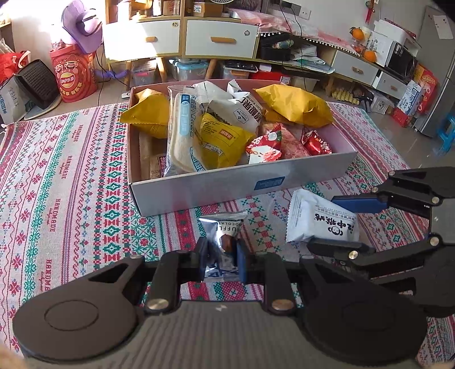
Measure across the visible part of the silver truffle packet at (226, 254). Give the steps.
Actual span ≈ 5.2 cm
Endpoints: (223, 212), (229, 281)
Span in the image = √((229 - 223)² + (281 - 212)²) = 69 px
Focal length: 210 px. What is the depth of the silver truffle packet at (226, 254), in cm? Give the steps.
Distance from the camera = focal length × actual span / span in the image = 210 × 5.2 / 69 = 15.8 cm
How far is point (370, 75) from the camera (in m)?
1.092
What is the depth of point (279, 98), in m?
0.256
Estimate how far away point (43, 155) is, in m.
0.217
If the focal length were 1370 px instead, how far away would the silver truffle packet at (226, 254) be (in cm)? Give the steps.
Distance from the camera = focal length × actual span / span in the image = 1370 × 5.2 / 69 = 103.2 cm
